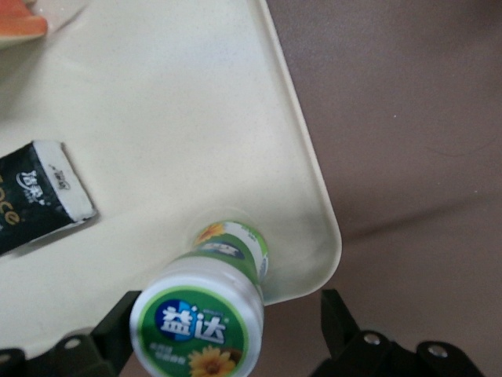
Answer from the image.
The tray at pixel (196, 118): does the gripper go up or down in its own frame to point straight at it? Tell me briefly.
You'd move up.
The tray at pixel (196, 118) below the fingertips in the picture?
No.
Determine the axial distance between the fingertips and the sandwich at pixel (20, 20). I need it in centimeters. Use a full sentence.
Only counting the approach direction, the sandwich at pixel (20, 20) is forward of the fingertip plane by 3.5 cm.
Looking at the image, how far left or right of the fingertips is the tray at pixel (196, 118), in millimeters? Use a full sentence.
Laterally, the tray at pixel (196, 118) lies away from the gripper tips by 27 mm left.
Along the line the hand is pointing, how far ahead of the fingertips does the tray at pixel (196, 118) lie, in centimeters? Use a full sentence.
Along where the gripper points, the separation between its tips and the tray at pixel (196, 118) is 4.5 cm.
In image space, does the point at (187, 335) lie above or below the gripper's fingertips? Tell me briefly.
The point at (187, 335) appears below the gripper's fingertips in the camera image.
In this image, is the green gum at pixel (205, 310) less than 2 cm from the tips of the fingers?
no
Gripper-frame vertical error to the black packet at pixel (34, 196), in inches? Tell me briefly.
Move the gripper 1.8 in up.
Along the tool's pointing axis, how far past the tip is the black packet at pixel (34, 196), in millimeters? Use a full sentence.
In the gripper's forward direction, the gap from the tips to the black packet at pixel (34, 196) measures 28 mm.
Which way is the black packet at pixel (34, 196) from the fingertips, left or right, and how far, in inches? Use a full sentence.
With respect to the gripper tips, the lateral displacement of the black packet at pixel (34, 196) is 4.8 in left.
